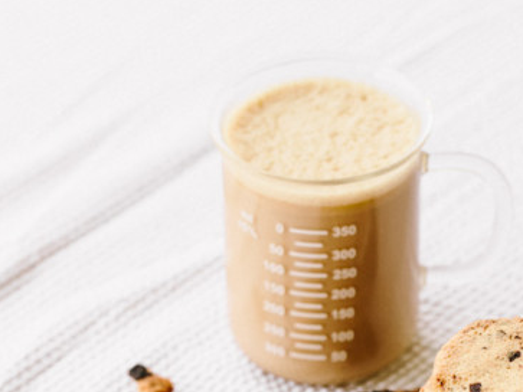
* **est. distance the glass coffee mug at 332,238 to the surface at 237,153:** 49 mm
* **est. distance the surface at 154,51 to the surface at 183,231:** 146 mm
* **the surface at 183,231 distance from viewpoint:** 827 mm
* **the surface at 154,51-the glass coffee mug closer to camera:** the glass coffee mug
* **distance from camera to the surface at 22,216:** 822 mm
